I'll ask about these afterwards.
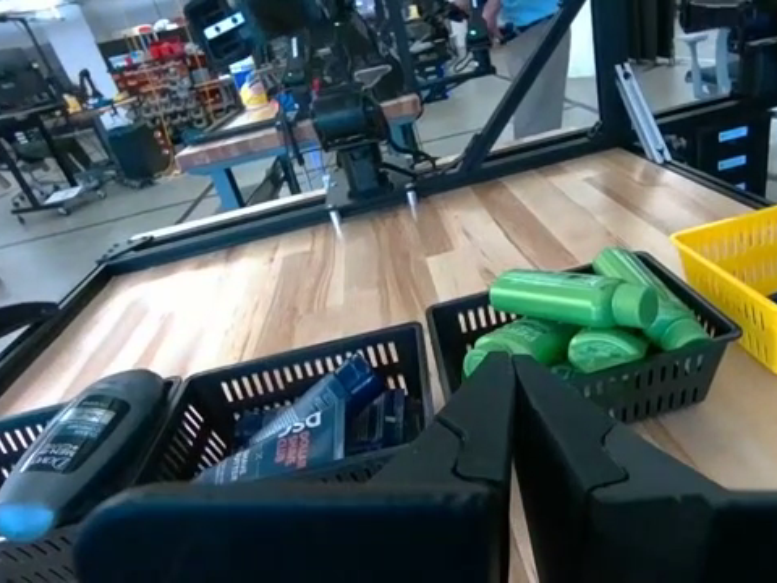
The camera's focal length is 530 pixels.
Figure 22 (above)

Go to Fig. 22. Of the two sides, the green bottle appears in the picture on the right.
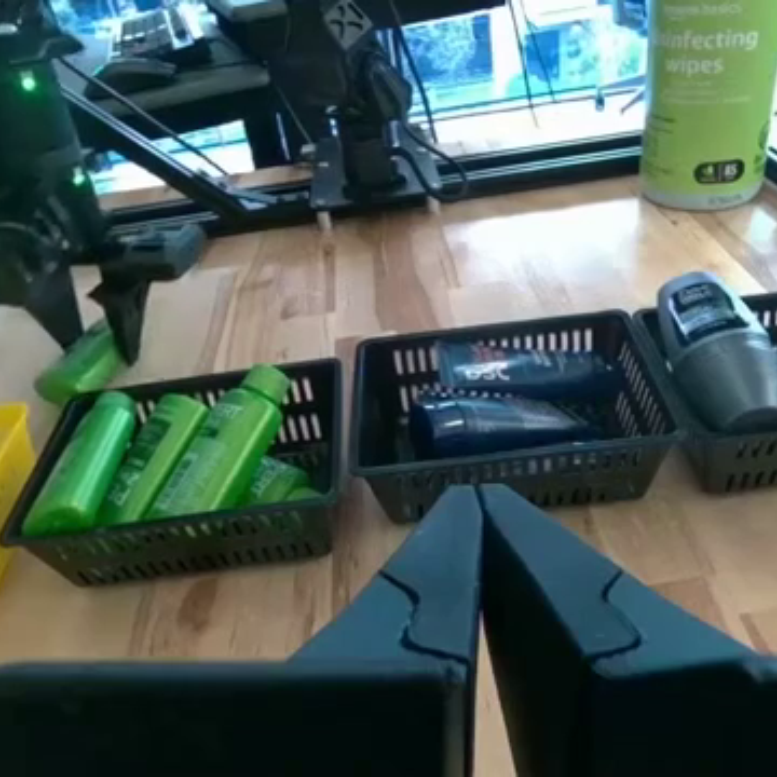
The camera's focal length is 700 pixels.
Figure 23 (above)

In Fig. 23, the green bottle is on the left.
